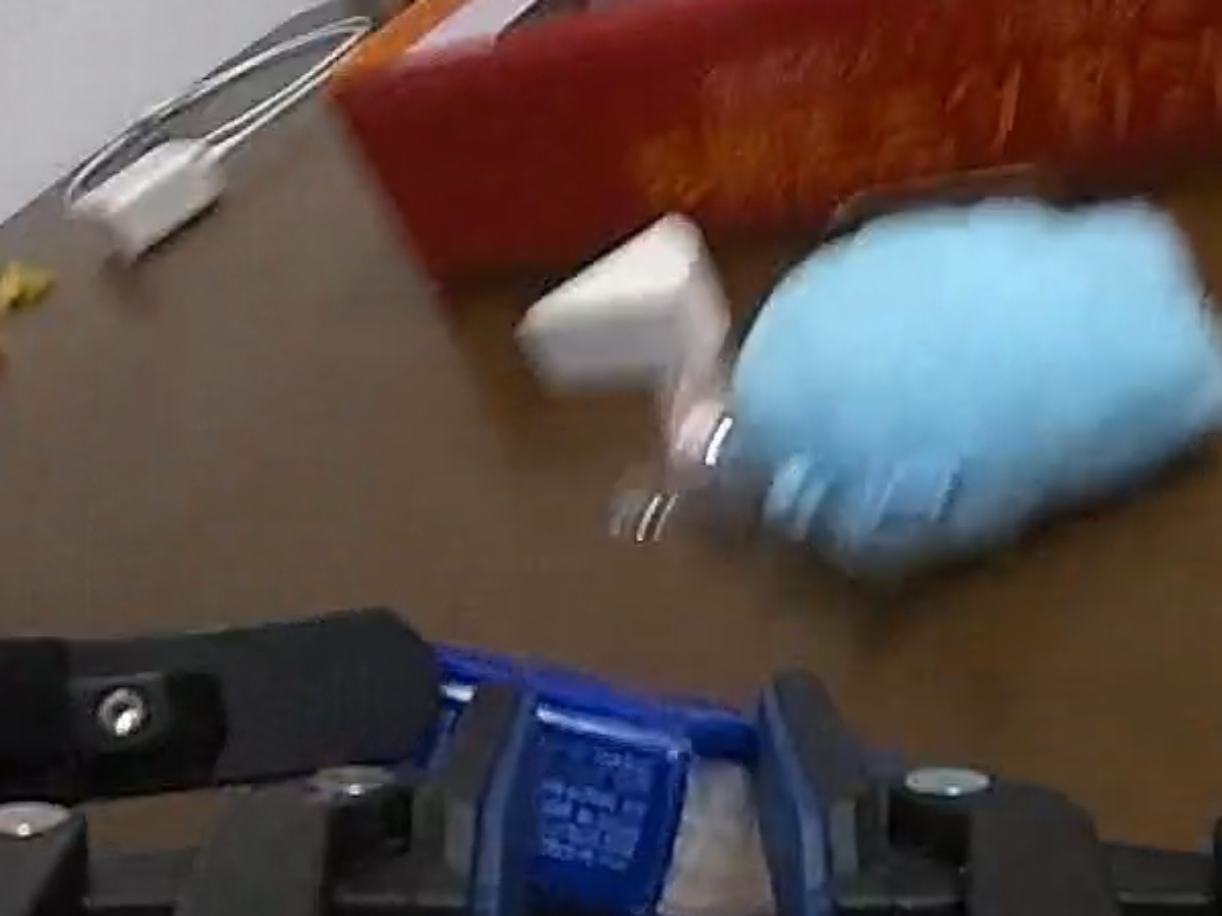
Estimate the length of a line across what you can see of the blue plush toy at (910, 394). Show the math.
Actual size: about 10.0 cm
Edges: (700, 487), (1195, 271)
Size in pixels = sqrt((1195 - 700)^2 + (487 - 271)^2) = 540 px
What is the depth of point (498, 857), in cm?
10.1
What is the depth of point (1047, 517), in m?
0.25
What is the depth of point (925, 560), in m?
0.25
